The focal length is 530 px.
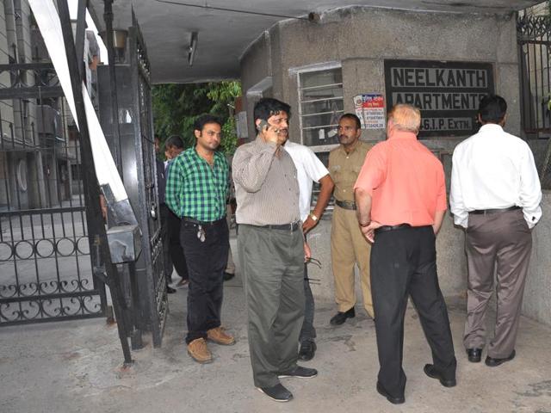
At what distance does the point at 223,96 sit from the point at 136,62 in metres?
9.82

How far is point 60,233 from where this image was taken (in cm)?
1338

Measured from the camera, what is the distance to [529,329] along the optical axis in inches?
176

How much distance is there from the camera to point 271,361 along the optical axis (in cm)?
341

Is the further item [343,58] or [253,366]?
[343,58]

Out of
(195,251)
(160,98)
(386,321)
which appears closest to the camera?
(386,321)

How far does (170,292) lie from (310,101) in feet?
9.26

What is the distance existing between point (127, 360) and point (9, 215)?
7.10 ft

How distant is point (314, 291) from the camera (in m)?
5.72

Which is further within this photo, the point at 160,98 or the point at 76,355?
the point at 160,98

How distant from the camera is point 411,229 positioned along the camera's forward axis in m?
3.21

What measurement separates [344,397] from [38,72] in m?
3.93

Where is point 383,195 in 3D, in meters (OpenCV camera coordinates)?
(0.66, -0.07, 3.23)

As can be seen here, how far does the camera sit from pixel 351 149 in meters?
4.88

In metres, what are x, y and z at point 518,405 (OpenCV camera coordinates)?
(1.45, 1.19, 3.14)

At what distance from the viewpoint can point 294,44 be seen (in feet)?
19.1

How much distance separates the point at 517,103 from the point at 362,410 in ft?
14.8

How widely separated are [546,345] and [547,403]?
1048 millimetres

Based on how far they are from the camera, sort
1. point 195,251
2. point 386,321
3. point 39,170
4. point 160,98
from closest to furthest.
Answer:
point 386,321, point 195,251, point 39,170, point 160,98

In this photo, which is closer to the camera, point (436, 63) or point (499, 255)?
point (499, 255)

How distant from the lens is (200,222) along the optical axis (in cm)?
423

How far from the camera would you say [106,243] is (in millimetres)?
3416

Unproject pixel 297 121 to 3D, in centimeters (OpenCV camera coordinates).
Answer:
(25, -95, 591)
